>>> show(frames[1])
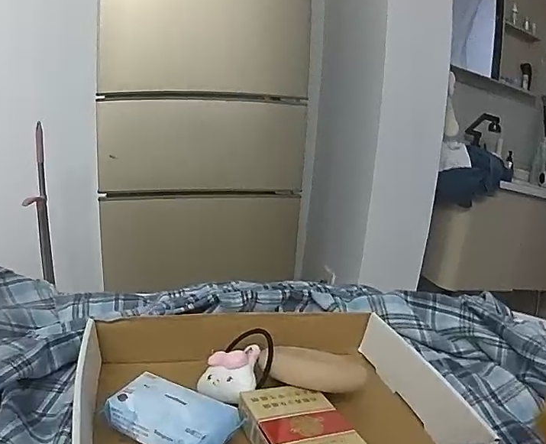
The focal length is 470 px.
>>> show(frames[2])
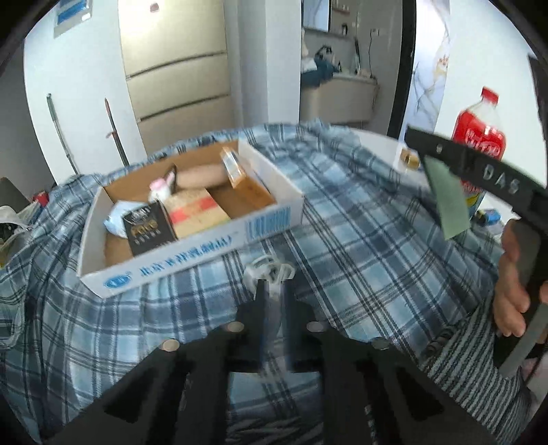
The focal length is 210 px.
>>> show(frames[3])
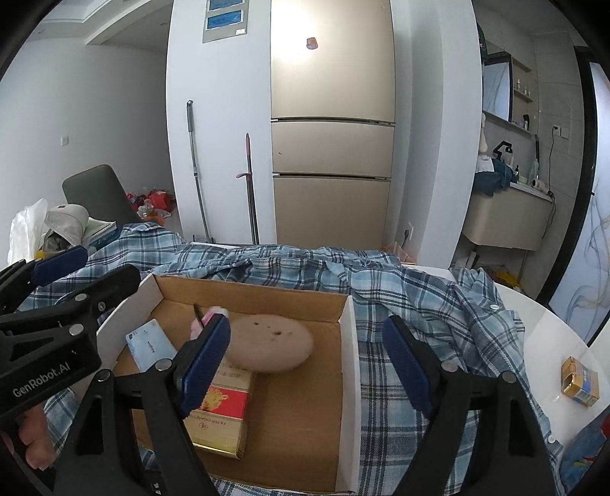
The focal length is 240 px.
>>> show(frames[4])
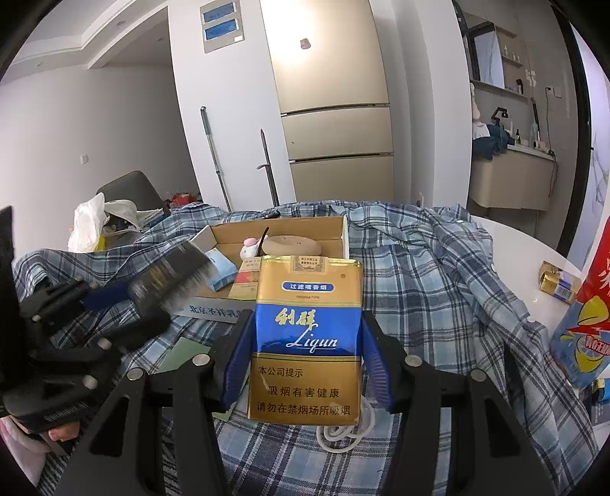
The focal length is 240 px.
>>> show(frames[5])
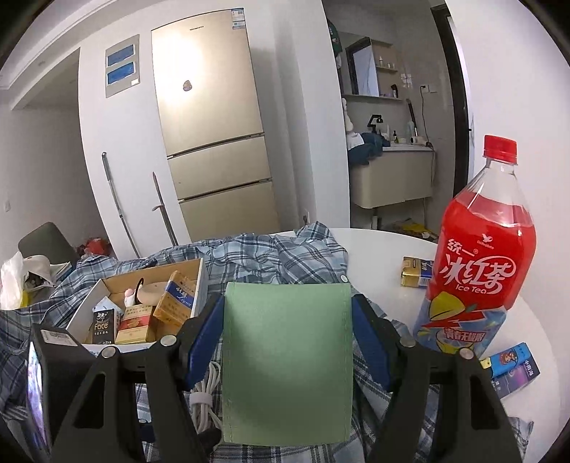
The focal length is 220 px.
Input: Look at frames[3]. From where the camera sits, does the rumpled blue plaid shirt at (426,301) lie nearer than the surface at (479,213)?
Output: yes
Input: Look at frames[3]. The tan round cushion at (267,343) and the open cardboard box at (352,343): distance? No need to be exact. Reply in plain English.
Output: Approximately 71 millimetres.
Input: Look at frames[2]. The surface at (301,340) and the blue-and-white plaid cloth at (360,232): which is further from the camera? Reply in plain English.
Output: The blue-and-white plaid cloth at (360,232) sits farther back.
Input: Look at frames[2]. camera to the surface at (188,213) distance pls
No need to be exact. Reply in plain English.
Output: About 212 millimetres.
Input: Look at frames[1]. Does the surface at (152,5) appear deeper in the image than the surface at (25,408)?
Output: yes
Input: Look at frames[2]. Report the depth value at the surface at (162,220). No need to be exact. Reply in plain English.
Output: Somewhere near 191 millimetres.
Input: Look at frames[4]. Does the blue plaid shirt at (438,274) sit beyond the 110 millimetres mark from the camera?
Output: yes
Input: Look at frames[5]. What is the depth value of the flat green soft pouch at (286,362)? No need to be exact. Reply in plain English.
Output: I'd say 98 millimetres.
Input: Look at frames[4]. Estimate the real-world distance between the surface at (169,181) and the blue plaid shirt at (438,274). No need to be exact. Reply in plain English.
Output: About 3472 millimetres, straight-line.
